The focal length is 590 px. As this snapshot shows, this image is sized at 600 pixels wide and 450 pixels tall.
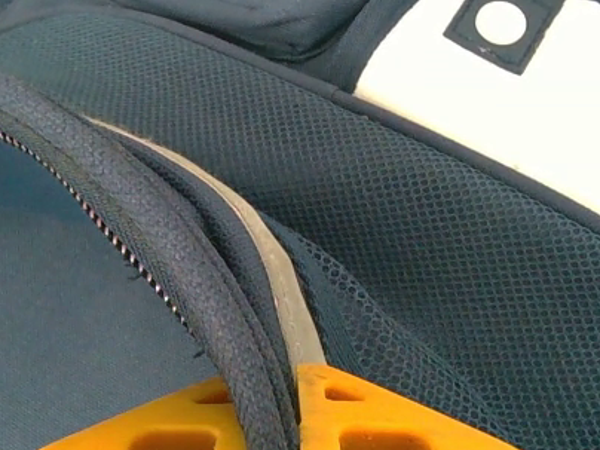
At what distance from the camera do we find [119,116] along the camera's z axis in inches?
6.60

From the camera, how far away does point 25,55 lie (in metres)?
0.186

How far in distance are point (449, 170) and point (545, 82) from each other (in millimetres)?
42

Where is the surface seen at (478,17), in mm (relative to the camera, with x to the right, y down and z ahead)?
(53, -61, 170)

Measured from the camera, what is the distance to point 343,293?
0.136m

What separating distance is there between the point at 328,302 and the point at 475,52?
0.289 ft

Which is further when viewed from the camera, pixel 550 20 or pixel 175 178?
pixel 550 20

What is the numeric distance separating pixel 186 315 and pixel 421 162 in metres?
0.098

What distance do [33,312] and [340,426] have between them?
120 mm

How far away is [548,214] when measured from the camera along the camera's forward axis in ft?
0.481

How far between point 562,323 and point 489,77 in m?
0.070

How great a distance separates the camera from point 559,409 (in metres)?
0.136

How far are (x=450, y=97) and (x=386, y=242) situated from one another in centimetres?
4.8

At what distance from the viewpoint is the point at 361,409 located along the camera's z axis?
7.8 centimetres

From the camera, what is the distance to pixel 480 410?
13.4 cm

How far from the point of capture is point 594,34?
0.167 meters

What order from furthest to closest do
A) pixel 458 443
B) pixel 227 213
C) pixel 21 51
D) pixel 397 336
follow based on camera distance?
pixel 21 51 → pixel 397 336 → pixel 227 213 → pixel 458 443

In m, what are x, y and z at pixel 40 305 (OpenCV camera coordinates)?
(-0.073, 0.023, 0.164)

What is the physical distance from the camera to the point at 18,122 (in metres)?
0.071

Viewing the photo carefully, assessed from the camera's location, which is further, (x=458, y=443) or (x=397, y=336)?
(x=397, y=336)

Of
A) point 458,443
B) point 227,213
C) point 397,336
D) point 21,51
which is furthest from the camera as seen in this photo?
point 21,51

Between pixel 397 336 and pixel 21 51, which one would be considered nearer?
pixel 397 336

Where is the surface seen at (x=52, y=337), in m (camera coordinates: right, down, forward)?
(-0.068, 0.031, 0.161)
